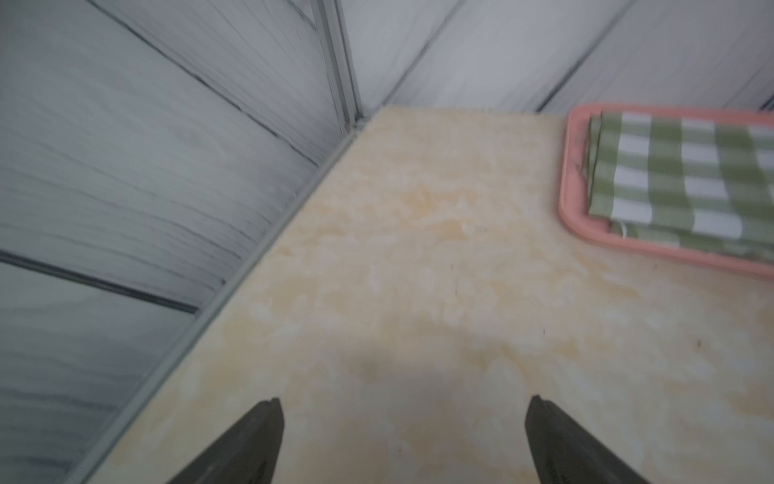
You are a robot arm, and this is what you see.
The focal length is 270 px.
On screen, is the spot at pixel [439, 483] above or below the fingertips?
The spot at pixel [439, 483] appears below the fingertips in the image.

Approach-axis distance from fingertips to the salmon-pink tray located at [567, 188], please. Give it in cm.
Estimated 17.4 centimetres.

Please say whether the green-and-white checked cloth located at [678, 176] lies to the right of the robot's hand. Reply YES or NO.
YES.

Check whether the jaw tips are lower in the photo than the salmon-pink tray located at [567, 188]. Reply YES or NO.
YES.

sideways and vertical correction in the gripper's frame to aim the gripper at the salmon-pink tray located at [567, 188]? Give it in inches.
In the tool frame, pointing the fingers straight at the salmon-pink tray located at [567, 188] calls for a shift of 6.0 inches to the right and 1.2 inches up.

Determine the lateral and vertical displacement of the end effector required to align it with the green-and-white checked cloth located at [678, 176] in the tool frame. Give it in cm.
It's 23.8 centimetres to the right and 4.2 centimetres up.

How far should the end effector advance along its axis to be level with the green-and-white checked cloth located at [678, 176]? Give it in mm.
168 millimetres forward.

